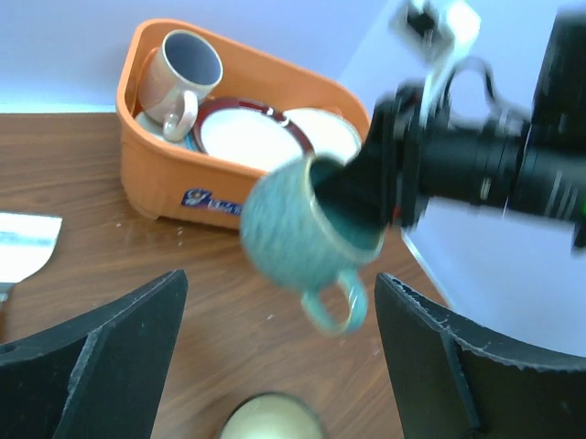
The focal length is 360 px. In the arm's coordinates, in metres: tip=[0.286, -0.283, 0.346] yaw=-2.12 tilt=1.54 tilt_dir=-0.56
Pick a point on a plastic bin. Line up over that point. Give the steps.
Plastic bin: at (156, 174)
Spot straight below the gripper: (157, 424)
Gap right in the picture ~ -0.076 m
Gap up in the picture ~ 0.242 m
Picture right, in the arm's axes = (cos(yaw), sin(yaw)) = (cos(-2.12), sin(-2.12)) = (-0.522, -0.853)
Picture up, in the arm's axes = (-sin(yaw), cos(yaw)) = (0.853, -0.522)
Move = gap right * picture right + gap up * picture up = -0.076 * (-0.522, -0.853) + 0.242 * (0.853, -0.522) = (0.246, -0.061) m
New position = tip + move = (0.286, -0.283) + (0.246, -0.061) = (0.532, -0.344) m
Length of the move = sqrt(0.246**2 + (-0.061)**2) = 0.253 m
Lined up already (within 0.02 m)? 0.253 >= 0.02, so no
